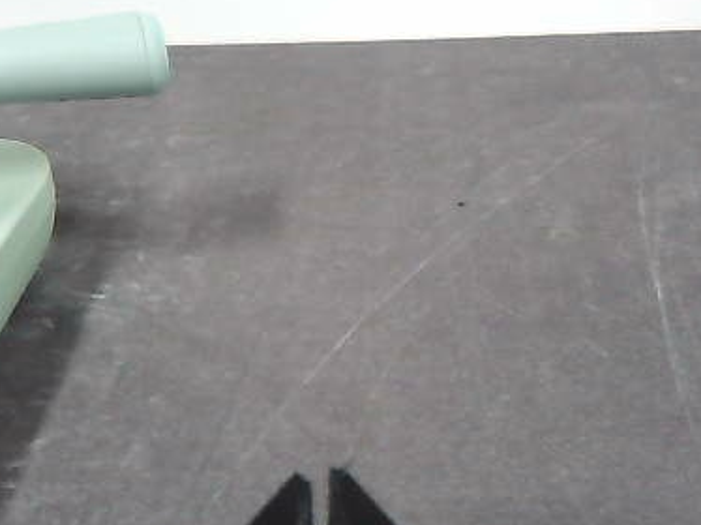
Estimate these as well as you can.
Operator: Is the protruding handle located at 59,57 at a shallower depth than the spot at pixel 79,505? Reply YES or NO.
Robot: NO
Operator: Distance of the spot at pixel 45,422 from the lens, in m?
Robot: 0.307 metres
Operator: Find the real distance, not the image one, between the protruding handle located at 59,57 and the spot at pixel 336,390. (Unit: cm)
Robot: 16.3 centimetres
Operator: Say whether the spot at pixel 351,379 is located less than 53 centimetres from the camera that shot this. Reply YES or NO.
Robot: YES
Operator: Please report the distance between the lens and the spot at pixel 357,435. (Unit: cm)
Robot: 30.1 centimetres
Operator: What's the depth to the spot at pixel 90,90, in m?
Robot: 0.323 metres
